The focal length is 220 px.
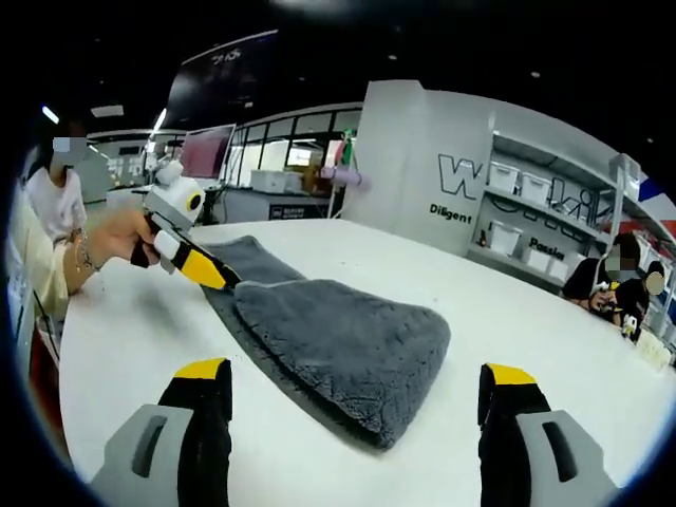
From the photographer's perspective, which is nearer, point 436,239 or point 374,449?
point 374,449

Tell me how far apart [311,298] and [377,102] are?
118.36 inches

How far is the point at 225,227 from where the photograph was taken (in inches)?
25.97

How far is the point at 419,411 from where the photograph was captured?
0.18 metres

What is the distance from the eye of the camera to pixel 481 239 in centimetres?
191.2

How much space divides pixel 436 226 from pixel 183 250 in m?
2.64

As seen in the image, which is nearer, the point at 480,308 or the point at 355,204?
the point at 480,308

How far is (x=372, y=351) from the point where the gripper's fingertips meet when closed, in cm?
7.6

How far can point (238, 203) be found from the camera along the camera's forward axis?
7.829 feet

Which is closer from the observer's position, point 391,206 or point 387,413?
point 387,413

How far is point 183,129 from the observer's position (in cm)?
396.9

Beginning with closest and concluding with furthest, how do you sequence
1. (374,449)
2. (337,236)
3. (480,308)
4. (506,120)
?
(374,449) < (480,308) < (337,236) < (506,120)

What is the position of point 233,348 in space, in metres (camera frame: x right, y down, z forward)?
(-0.129, 0.094, 0.211)

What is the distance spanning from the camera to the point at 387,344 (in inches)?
8.21

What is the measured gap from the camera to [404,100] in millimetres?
2211

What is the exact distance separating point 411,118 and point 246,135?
448.6cm

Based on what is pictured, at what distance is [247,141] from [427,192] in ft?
15.71

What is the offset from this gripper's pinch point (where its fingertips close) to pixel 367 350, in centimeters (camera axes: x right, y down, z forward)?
(0.4, 2.7, 7.3)

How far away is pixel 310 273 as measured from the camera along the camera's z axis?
1.476ft

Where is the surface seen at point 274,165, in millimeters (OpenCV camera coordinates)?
(-1671, -2140, 4350)

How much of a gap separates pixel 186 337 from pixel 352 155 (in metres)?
2.57

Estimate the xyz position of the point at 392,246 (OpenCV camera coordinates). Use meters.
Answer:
(0.157, -0.062, 0.830)

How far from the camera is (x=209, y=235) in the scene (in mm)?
556

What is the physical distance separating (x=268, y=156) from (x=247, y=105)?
14.829 ft

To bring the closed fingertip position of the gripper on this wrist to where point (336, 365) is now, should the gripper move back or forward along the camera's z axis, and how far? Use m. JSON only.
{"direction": "forward", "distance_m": 0.048}

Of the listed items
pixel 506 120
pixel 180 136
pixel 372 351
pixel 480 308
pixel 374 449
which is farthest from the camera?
pixel 180 136

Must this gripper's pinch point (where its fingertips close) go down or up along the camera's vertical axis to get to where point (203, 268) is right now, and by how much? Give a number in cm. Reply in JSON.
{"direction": "up", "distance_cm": 4.9}
